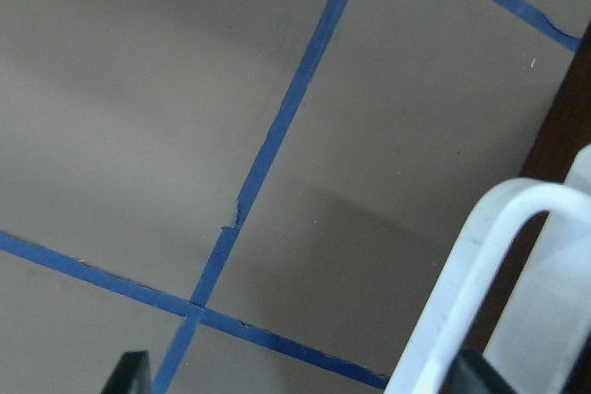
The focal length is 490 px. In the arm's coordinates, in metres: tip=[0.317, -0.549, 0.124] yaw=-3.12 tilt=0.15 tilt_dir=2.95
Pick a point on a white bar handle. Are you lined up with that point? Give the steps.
White bar handle: at (466, 286)
Where the gripper would land: (247, 254)
Error right in the picture: about 0.052 m
Error up in the picture: about 0.026 m (measured parallel to the ground, though from here the point appears below the landing spot)
Picture right, in the arm's axes = (cos(yaw), sin(yaw)) = (cos(-3.12), sin(-3.12)) = (-1.000, -0.022)
Picture up, in the arm's axes = (-sin(yaw), cos(yaw)) = (0.022, -1.000)
Move = error right * picture right + error up * picture up = 0.052 * (-1.000, -0.022) + 0.026 * (0.022, -1.000) = (-0.051, -0.027) m
New position = tip + move = (0.317, -0.549) + (-0.051, -0.027) = (0.266, -0.576) m
Length of the move = sqrt((-0.051)^2 + (-0.027)^2) = 0.058 m
Lined up (within 0.02 m)? 0.058 >= 0.02, so no
